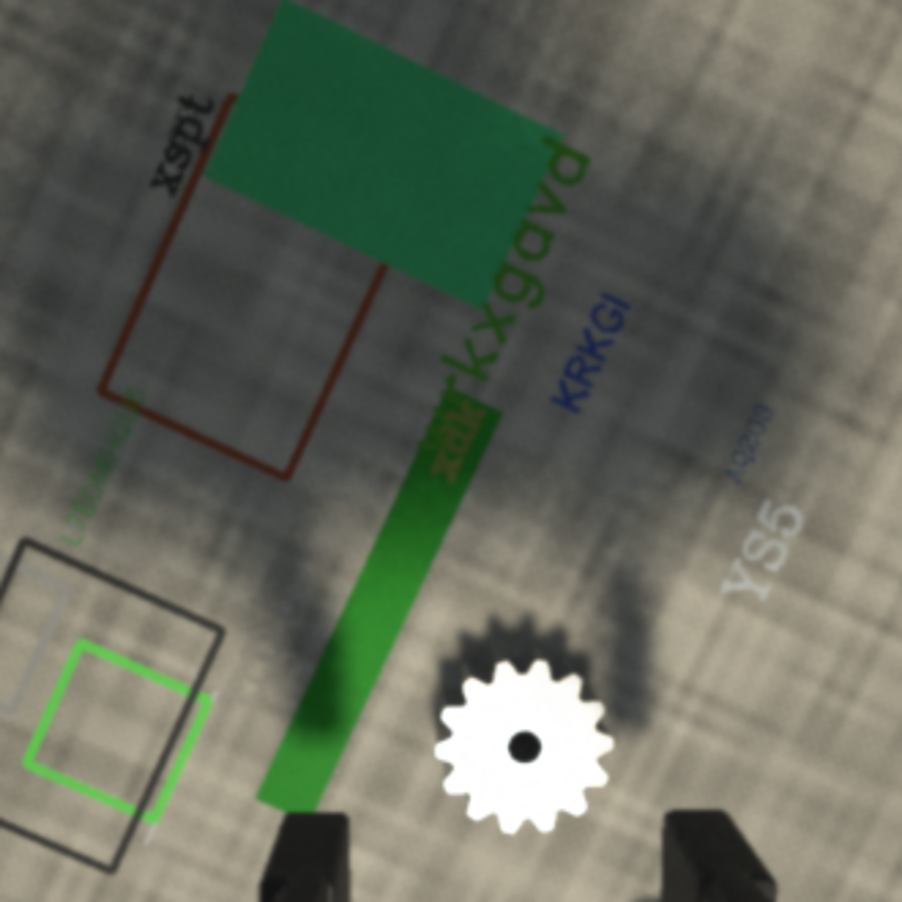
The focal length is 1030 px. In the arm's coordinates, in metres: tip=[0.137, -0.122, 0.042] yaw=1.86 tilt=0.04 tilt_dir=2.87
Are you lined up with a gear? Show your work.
Gear: at (528, 761)
Spot straight below the gripper: (491, 805)
Gap right in the image: about 0.006 m
Gap up in the image: about 0.007 m
Image right, in the arm's axes = (cos(yaw), sin(yaw)) = (cos(1.86), sin(1.86)) = (-0.285, 0.958)
Image up, in the arm's axes = (-sin(yaw), cos(yaw)) = (-0.958, -0.285)
Move = gap right * image right + gap up * image up = 0.006 * (-0.285, 0.958) + 0.007 * (-0.958, -0.285) = (-0.008, 0.004) m
Goal = tip + move = (0.137, -0.122) + (-0.008, 0.004) = (0.129, -0.118) m
Distance to move = sqrt((-0.008)^2 + 0.004^2) = 0.009 m
Lined up (within 0.02 m)? 0.009 < 0.02, so yes
